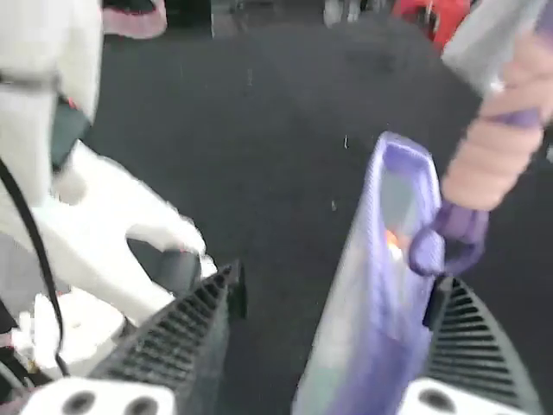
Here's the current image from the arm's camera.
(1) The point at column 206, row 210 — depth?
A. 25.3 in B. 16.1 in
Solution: B
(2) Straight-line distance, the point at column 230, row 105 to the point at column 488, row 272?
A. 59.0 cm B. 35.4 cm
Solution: B
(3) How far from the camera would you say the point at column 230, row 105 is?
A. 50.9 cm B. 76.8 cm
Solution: A
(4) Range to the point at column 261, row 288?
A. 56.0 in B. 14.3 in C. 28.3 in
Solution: B
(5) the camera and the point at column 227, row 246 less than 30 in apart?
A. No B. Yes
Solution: B
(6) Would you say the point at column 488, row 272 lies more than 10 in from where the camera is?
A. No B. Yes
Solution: B
